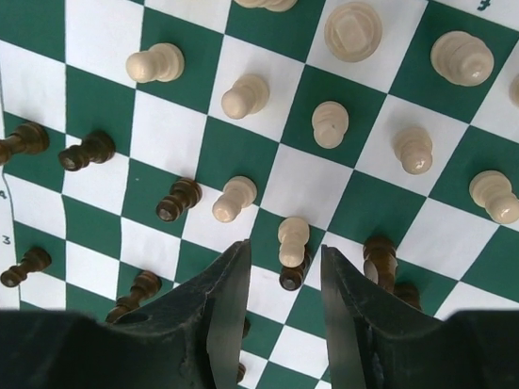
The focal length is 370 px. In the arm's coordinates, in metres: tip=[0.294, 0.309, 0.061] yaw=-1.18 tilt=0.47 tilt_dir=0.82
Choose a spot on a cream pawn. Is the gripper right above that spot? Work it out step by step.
Cream pawn: pixel (291, 240)
Where the gripper would land: (302, 208)
Gap right in the image ≈ -0.002 m
Gap up in the image ≈ -0.009 m
Image right, in the arm's axes = (cos(yaw), sin(yaw)) = (cos(-1.18), sin(-1.18)) = (0.381, -0.925)
Image up, in the arm's axes = (-sin(yaw), cos(yaw)) = (0.925, 0.381)
Move = gap right * image right + gap up * image up = -0.002 * (0.381, -0.925) + (-0.009) * (0.925, 0.381) = (-0.009, -0.002) m
Goal = tip + move = (0.294, 0.309) + (-0.009, -0.002) = (0.285, 0.307) m
Length of the move = sqrt((-0.009)^2 + (-0.002)^2) = 0.009 m
Lined up (within 0.02 m)? 0.009 < 0.02, so yes
